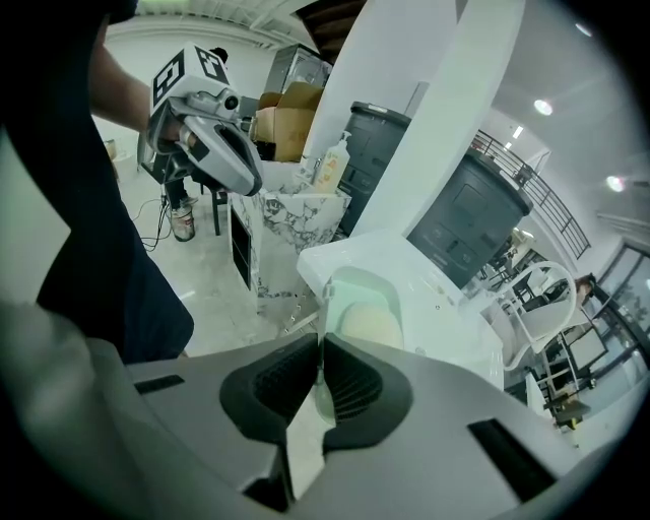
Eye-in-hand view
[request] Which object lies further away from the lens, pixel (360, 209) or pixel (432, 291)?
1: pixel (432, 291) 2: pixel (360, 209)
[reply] 2
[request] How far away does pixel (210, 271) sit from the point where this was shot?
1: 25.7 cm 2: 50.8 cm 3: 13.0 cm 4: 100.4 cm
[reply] 4
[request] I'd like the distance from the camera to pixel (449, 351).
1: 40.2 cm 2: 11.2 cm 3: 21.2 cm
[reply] 1
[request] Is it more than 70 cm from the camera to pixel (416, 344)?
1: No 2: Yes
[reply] 1
